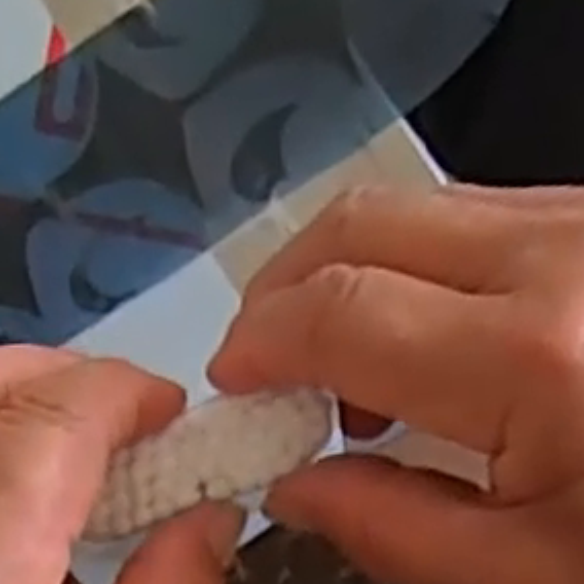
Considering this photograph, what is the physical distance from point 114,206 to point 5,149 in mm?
31

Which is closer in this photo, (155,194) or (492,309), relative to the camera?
(492,309)

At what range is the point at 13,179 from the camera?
0.344 m

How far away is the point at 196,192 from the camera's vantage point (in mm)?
347

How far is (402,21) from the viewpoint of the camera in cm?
35.1

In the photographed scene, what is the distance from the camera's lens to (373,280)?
237 mm

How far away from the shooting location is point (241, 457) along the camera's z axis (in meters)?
0.271

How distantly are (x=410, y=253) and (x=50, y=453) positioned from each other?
7.0cm

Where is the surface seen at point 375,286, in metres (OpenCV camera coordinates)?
(0.014, -0.001, 0.235)

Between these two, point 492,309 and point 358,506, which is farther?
point 358,506

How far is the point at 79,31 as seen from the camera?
1.141 feet

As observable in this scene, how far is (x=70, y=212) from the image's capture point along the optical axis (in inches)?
13.60

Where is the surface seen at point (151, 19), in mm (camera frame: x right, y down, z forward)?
(-35, -68, 348)

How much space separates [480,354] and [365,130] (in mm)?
140

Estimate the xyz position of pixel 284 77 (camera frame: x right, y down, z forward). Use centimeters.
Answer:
(-0.2, -5.3, 34.8)

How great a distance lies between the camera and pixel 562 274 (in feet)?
0.729

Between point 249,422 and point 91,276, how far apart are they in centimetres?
8.9

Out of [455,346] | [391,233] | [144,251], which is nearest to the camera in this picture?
[455,346]

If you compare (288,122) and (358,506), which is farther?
(288,122)

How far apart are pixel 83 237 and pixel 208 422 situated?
0.300 feet

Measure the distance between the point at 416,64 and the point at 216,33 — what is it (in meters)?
0.050

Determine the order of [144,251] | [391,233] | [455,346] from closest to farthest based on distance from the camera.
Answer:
[455,346], [391,233], [144,251]

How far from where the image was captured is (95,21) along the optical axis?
13.68 inches
